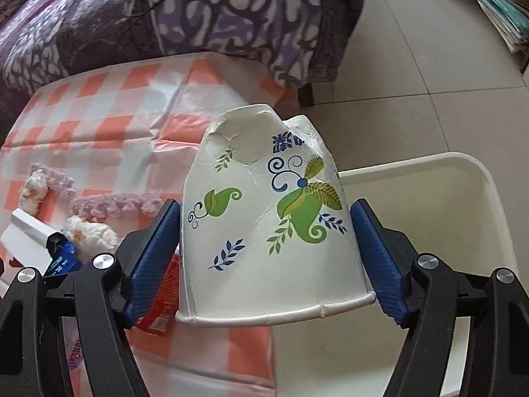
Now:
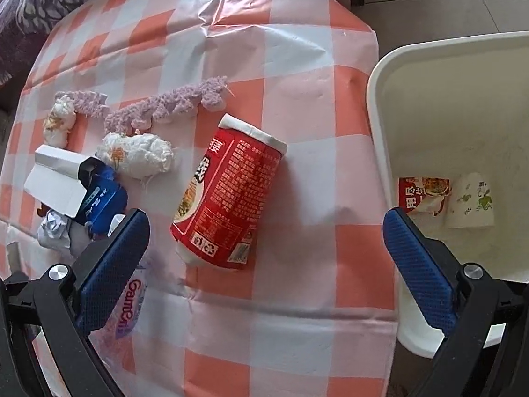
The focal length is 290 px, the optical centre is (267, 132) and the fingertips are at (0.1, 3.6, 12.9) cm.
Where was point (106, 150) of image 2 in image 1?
[70, 230]
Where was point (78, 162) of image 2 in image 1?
[47, 234]
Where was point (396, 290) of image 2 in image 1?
[272, 366]
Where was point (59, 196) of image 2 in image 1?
[29, 256]
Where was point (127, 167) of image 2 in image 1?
[84, 247]
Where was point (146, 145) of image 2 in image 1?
[100, 234]
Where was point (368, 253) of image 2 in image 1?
[251, 338]
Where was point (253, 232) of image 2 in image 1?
[169, 311]
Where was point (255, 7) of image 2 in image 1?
[195, 127]
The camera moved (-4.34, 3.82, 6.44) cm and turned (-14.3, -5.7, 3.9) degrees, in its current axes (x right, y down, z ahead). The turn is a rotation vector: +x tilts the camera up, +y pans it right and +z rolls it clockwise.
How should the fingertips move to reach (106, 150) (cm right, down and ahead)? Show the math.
Same point in image 1: (70, 230)
Lens distortion: too large to triangulate
Depth ≈ 22.8 cm
Right of the camera ≈ -14.3 cm
Down from the camera ≈ 1.6 cm
From the fingertips = (right, down, depth) − fingertips = (-14.3, 1.6, 22.8) − (0.1, 3.6, 12.9) = (-14.4, -2.0, 9.9) cm
If I closed now, would that point be between the fingertips? no
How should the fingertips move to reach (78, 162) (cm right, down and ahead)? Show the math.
Same point in image 1: (47, 234)
Lens distortion: too large to triangulate
Depth ≈ 23.0 cm
Right of the camera ≈ -17.9 cm
Down from the camera ≈ 2.9 cm
From the fingertips = (right, down, depth) − fingertips = (-17.9, 2.9, 23.0) − (0.1, 3.6, 12.9) = (-18.0, -0.7, 10.1) cm
If I closed now, would that point be between the fingertips? no
